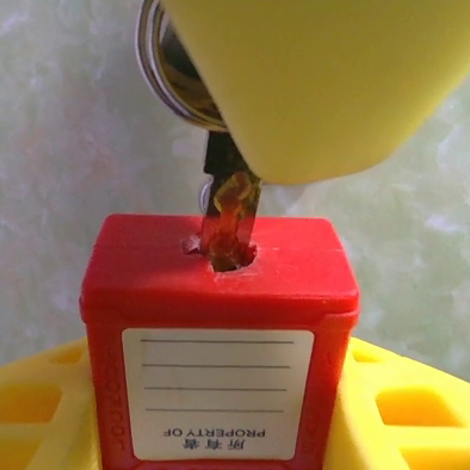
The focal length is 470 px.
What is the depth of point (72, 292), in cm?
37.7
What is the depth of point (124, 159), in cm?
35.2
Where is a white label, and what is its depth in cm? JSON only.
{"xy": [214, 393], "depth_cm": 6.8}
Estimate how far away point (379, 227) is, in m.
0.287
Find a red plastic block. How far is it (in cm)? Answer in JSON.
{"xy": [216, 368], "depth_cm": 6.6}
